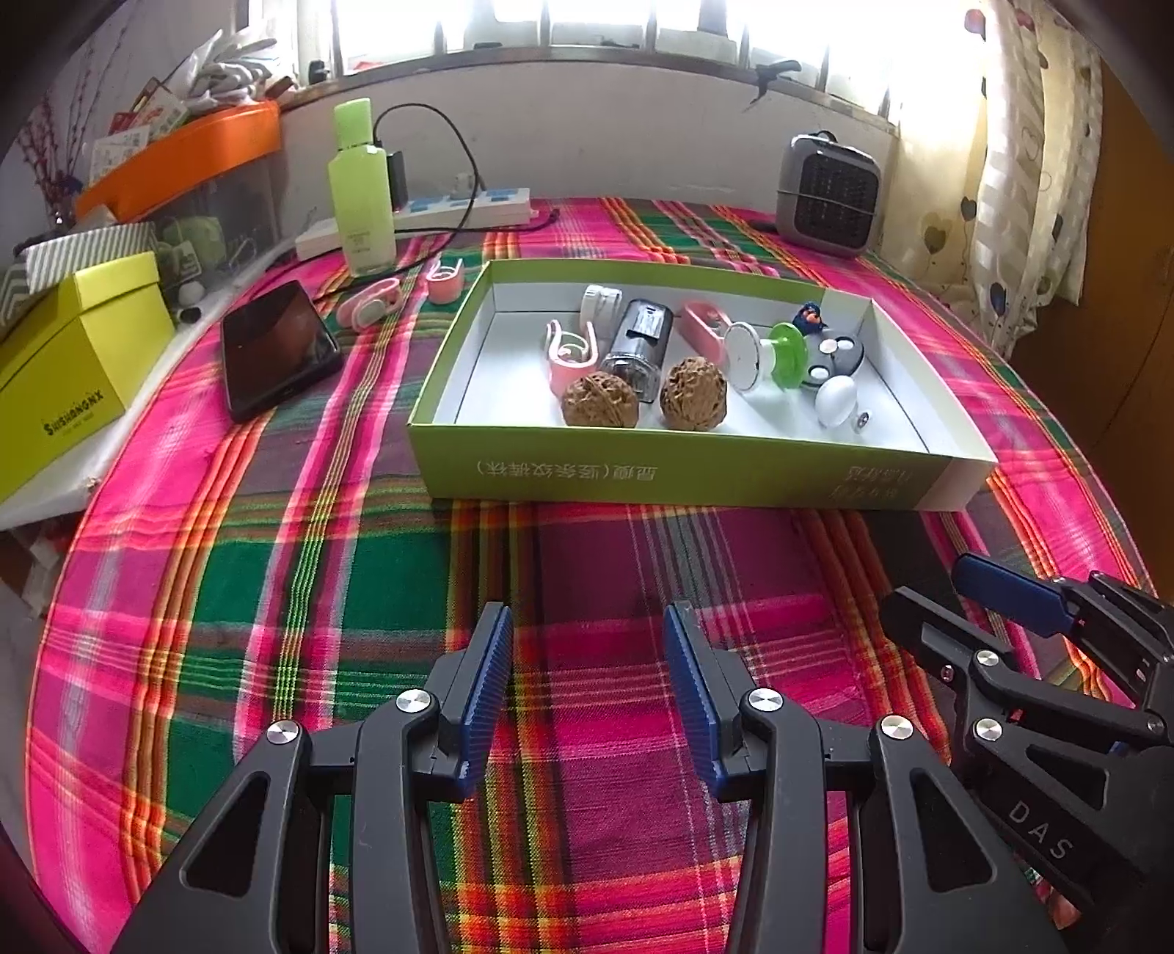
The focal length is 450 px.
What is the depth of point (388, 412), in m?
0.192
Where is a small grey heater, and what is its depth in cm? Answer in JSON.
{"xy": [829, 183], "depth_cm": 33.5}
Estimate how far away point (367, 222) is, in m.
0.277
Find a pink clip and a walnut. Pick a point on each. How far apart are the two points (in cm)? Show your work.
Pink clip: pixel (572, 356), depth: about 20.3 cm
Walnut: pixel (690, 395), depth: about 16.7 cm
Offset across the image: about 5.4 cm
Depth offset = 20.3 - 16.7 = 3.6 cm
Distance = sqrt(offset across the image^2 + depth offset^2) = sqrt(5.4^2 + 3.6^2) = 6.5 cm
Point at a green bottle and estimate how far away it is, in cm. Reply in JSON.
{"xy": [360, 190], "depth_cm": 25.6}
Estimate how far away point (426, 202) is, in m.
0.384
